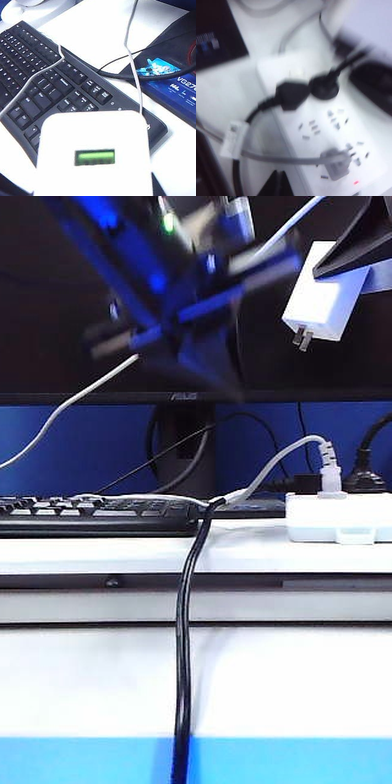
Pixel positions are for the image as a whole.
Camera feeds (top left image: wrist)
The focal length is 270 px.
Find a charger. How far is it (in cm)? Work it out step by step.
Pixel: (93, 165)
Edges: (37, 163), (148, 163)
Size in pixels = 148 - 37 = 111 px
Physical size ~ 3.5 cm
Distance = focal length * physical size / size in pixels = 270 * 3.5 / 111 = 8.5 cm
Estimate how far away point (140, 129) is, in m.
0.090
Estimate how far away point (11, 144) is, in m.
0.403
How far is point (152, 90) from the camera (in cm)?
39.3
